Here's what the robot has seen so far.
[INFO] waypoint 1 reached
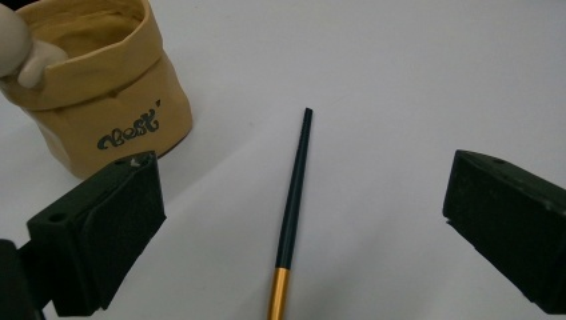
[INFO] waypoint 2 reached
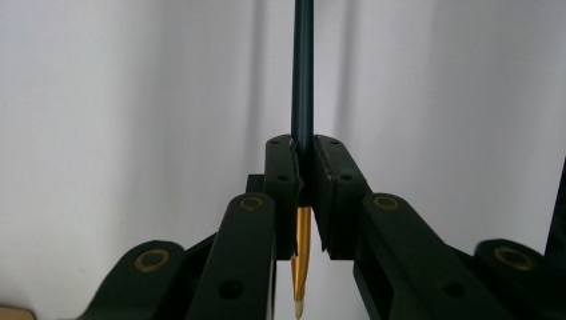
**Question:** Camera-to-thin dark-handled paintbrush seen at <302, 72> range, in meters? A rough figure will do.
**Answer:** ~0.09 m

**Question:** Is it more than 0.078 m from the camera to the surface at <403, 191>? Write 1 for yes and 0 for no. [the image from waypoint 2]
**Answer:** 1

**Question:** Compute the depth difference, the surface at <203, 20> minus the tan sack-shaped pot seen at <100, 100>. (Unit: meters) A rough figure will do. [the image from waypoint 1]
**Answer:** ~0.14 m

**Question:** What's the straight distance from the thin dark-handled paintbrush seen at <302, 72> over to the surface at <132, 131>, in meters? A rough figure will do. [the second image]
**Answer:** ~0.12 m

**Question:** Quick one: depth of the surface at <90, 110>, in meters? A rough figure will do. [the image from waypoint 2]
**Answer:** ~0.16 m

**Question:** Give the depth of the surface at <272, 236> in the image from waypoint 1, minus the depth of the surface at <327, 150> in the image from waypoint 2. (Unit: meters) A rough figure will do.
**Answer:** 0.06 m

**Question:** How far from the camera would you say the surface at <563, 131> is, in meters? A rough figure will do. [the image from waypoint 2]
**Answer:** ~0.16 m

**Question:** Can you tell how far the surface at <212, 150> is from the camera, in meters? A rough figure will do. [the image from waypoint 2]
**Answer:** ~0.17 m

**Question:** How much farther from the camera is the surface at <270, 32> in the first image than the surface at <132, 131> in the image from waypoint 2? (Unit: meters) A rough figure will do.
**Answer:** 0.09 m

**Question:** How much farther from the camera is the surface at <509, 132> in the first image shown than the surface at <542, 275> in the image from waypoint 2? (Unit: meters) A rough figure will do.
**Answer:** 0.13 m

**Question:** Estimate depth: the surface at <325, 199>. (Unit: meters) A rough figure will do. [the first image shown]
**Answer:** ~0.16 m

